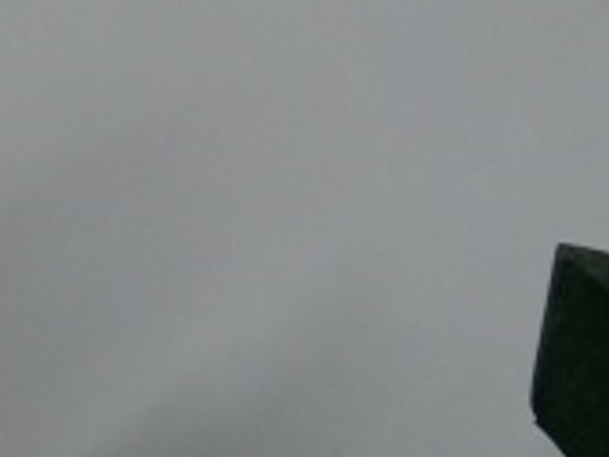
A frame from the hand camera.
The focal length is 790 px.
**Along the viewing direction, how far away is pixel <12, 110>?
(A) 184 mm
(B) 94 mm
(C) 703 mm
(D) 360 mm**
(A) 184 mm

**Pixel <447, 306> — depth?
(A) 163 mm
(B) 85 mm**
(A) 163 mm

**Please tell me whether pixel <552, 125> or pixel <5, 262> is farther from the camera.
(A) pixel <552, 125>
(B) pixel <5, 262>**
(A) pixel <552, 125>

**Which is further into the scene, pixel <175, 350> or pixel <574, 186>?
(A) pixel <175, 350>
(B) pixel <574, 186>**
(B) pixel <574, 186>

